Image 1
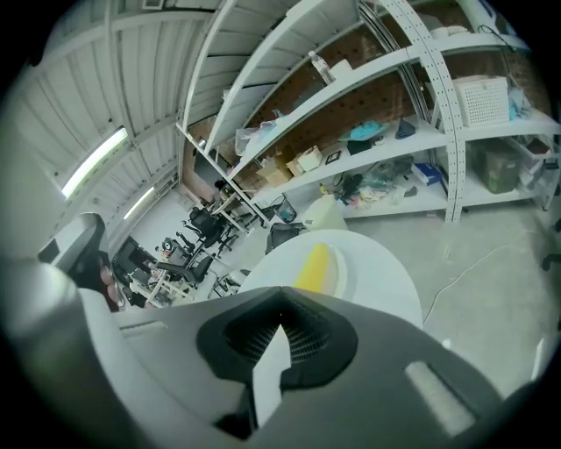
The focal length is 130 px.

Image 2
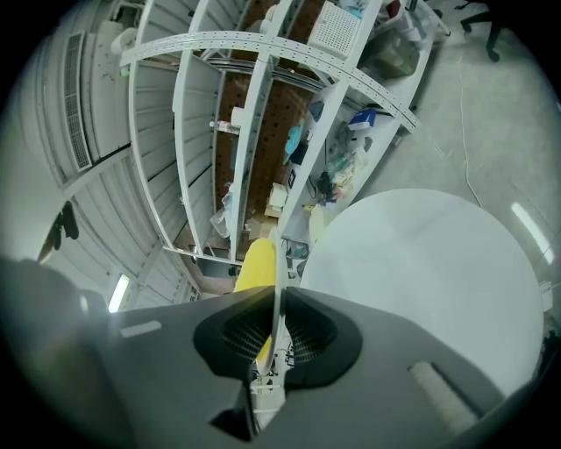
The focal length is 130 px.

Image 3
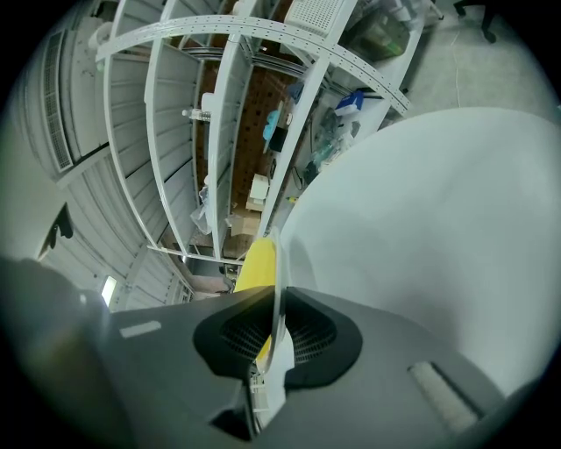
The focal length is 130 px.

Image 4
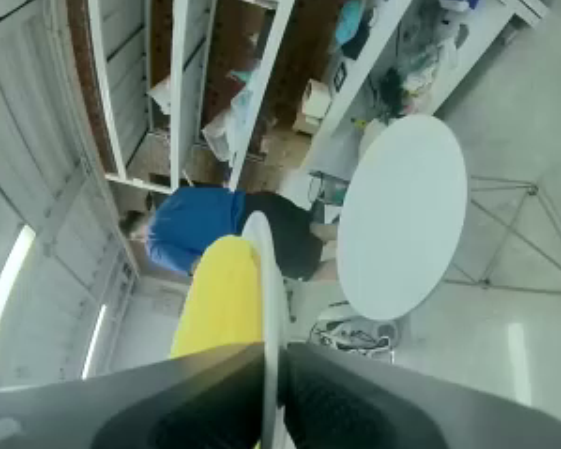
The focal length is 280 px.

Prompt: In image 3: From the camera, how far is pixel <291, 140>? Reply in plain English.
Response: It's roughly 0.68 m from the lens.

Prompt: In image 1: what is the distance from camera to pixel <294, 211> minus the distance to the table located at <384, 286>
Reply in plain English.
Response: Roughly 1.35 m farther from the camera.

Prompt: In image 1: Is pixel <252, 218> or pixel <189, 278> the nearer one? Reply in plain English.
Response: Pretty sure it's pixel <189, 278>.

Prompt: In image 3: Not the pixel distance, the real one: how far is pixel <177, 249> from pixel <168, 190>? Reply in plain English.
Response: They're about 0.98 m apart.

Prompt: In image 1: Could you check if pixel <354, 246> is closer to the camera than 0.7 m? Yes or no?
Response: Yes

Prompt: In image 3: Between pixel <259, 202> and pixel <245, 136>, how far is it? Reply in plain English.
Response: They're about 0.69 m apart.

